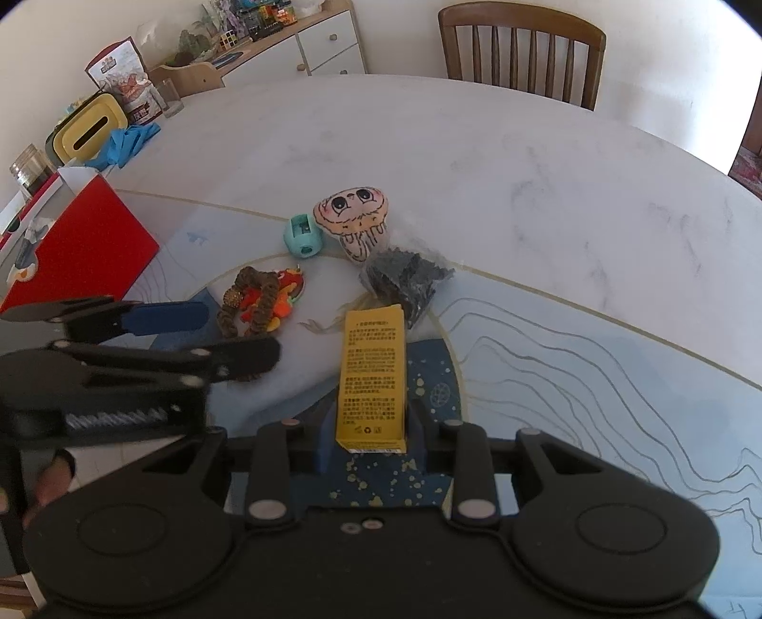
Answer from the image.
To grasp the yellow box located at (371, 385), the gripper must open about 2.7 centimeters.
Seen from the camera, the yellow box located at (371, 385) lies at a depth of 14.5 centimeters.
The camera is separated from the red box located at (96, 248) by 24.3 centimeters.
